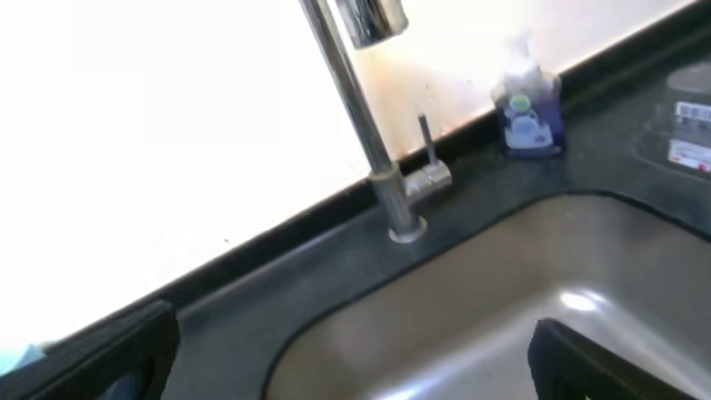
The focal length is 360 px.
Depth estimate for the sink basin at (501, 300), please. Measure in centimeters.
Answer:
34.6cm.
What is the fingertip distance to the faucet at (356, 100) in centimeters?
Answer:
22.5cm.
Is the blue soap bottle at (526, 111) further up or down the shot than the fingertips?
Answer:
Up.
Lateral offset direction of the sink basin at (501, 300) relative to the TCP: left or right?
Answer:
Right.
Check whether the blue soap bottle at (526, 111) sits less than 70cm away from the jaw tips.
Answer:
Yes.
